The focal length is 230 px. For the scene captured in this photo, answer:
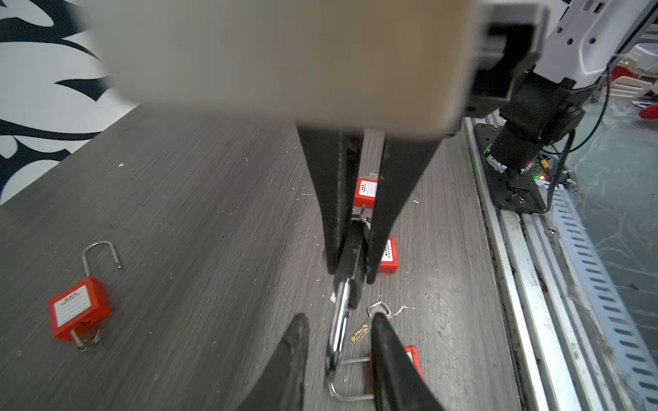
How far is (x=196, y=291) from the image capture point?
272 millimetres

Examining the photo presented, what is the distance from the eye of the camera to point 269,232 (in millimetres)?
322

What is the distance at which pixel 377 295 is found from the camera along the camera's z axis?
0.27 metres

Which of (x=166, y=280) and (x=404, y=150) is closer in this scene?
(x=404, y=150)

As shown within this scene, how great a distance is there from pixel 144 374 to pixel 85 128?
1.571 ft

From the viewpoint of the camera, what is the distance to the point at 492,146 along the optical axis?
0.39m

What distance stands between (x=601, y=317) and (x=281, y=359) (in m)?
0.37

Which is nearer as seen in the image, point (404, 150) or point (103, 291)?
point (404, 150)

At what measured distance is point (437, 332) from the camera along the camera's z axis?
0.25 m

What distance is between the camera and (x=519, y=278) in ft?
0.95

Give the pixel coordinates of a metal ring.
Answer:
[379,308]

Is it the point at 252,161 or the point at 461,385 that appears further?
the point at 252,161

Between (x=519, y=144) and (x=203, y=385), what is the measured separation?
1.614 ft

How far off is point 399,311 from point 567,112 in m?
0.32

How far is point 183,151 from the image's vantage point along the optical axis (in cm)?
42.4

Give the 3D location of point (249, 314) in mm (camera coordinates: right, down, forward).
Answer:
(-99, 125, 258)

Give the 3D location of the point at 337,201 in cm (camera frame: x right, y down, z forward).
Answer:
(0.0, 0.2, 9.4)

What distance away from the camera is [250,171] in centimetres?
39.4

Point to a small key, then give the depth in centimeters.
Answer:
(359, 334), 24.7 centimeters
